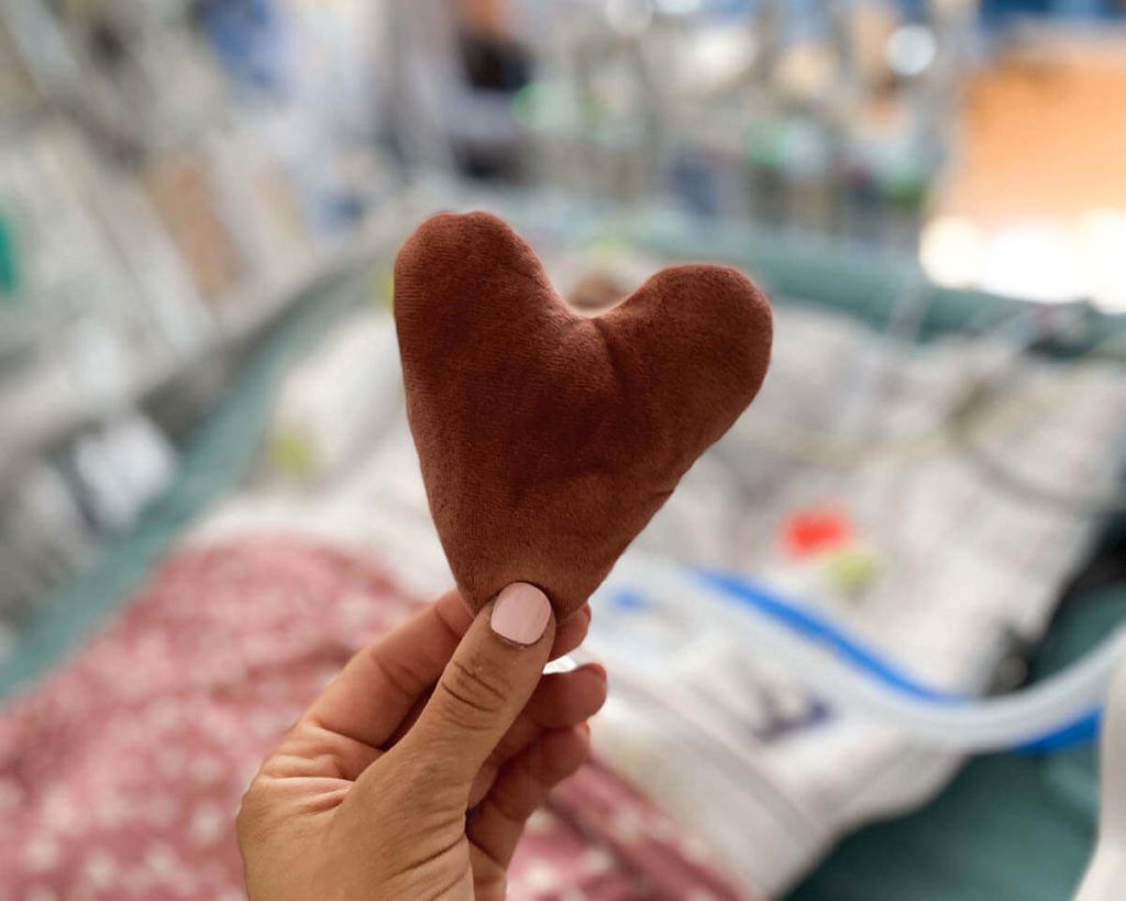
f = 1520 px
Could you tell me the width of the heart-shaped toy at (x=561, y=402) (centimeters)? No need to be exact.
10
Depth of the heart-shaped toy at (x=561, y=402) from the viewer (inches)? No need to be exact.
16
